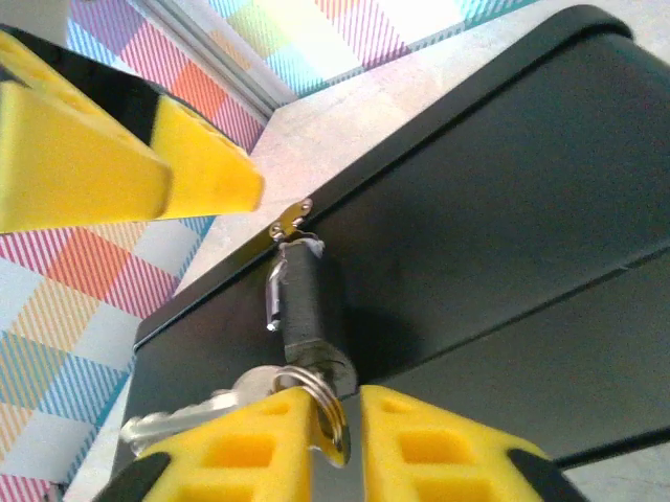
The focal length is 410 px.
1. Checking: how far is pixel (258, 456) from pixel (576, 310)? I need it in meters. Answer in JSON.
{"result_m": 0.074}
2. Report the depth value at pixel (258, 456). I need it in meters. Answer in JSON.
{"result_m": 0.073}
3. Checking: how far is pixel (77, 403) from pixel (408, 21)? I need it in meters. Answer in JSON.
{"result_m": 0.731}
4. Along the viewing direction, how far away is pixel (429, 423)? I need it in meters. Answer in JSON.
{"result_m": 0.072}
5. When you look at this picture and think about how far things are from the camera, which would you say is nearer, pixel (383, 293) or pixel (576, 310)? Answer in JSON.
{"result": "pixel (576, 310)"}
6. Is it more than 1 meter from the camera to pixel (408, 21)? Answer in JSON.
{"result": false}
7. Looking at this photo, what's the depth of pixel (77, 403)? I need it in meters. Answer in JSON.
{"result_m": 0.625}
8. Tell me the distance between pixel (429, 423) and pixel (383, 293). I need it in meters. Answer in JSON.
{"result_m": 0.051}
